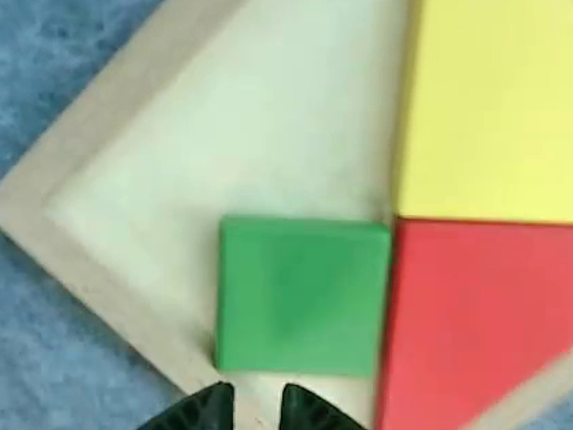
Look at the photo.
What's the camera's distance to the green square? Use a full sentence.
The camera is separated from the green square by 0.137 m.

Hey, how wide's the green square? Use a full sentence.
Side to side, the width of the green square is about 0.037 m.

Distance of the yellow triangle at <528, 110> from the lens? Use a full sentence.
The distance from the camera to the yellow triangle at <528, 110> is 0.123 m.

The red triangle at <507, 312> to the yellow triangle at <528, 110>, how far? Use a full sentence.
The straight-line distance between the red triangle at <507, 312> and the yellow triangle at <528, 110> is 0.044 m.

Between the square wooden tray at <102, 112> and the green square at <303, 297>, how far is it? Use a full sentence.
The distance of the green square from the square wooden tray is about 0.058 m.

